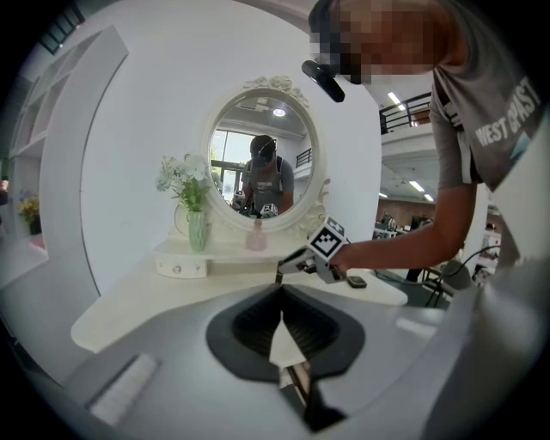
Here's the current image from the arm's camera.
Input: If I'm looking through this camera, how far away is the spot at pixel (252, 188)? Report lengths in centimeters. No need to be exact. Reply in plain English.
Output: Along the camera's viewing axis, the spot at pixel (252, 188) is 53 cm out.
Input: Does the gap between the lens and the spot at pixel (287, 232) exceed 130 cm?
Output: no
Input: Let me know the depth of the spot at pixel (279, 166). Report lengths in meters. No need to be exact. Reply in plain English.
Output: The z-distance from the camera to the spot at pixel (279, 166) is 0.55 m.
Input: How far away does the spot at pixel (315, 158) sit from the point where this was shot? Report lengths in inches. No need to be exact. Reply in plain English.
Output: The spot at pixel (315, 158) lies at roughly 22 in from the camera.
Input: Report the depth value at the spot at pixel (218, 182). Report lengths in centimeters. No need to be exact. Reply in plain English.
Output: The spot at pixel (218, 182) lies at roughly 48 cm from the camera.
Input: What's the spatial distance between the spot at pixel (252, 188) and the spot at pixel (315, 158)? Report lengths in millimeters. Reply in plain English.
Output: The Euclidean distance from the spot at pixel (252, 188) to the spot at pixel (315, 158) measures 331 mm.
